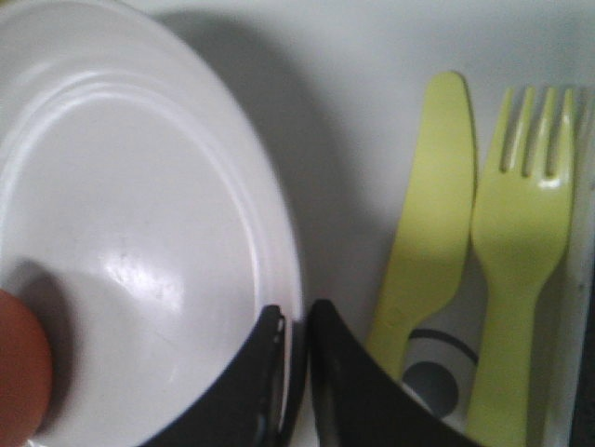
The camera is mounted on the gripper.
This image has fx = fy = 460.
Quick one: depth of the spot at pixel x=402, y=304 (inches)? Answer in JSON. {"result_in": 5.7}
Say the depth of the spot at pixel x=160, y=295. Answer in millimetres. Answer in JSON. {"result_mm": 161}
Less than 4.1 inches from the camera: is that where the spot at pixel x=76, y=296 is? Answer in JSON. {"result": false}
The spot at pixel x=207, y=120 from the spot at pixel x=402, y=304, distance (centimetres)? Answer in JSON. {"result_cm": 8.7}
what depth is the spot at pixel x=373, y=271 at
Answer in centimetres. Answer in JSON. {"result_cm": 15.2}
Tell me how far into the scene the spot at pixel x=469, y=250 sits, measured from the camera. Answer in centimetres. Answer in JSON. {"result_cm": 14.0}
